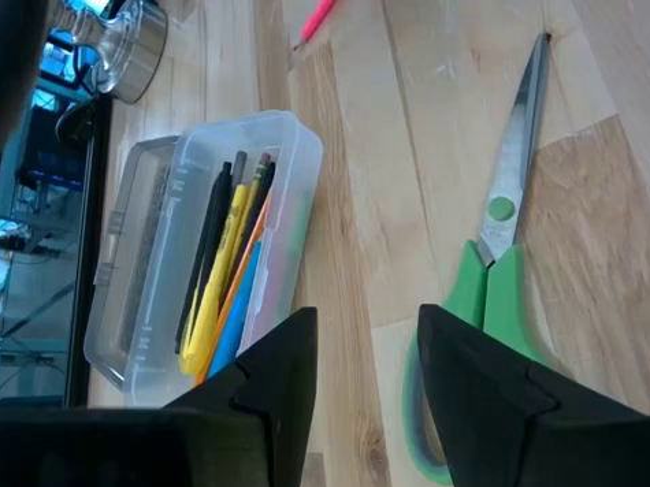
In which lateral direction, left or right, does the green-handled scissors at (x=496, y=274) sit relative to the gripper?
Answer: right
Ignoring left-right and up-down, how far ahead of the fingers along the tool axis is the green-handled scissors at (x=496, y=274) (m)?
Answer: 0.074 meters
